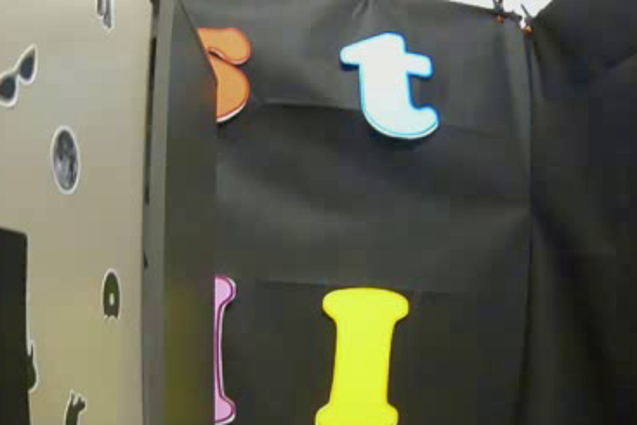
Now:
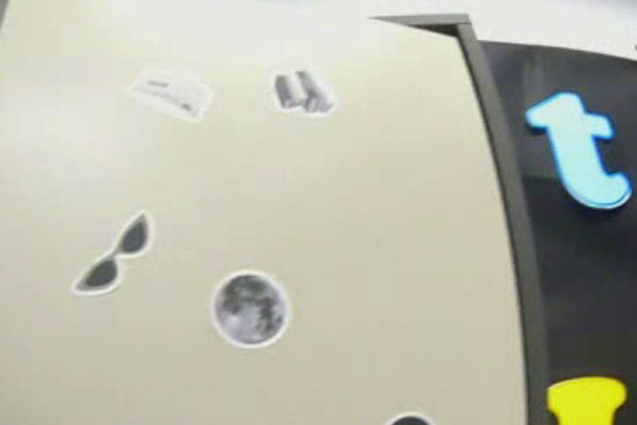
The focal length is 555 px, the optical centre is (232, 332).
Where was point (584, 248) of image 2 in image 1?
[380, 173]
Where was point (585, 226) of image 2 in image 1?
[385, 153]
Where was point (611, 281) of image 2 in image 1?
[406, 205]
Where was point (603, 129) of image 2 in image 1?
[422, 68]
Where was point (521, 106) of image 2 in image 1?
[338, 44]
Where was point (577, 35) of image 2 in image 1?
out of view
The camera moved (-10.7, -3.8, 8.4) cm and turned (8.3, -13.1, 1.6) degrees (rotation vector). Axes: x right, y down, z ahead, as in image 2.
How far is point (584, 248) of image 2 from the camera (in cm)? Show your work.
In image 1: (380, 173)
Lens distortion: too large to triangulate
Depth by eye ≈ 80.7 cm
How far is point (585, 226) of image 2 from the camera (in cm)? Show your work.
In image 1: (385, 153)
Lens distortion: too large to triangulate
Depth by eye ≈ 81.0 cm
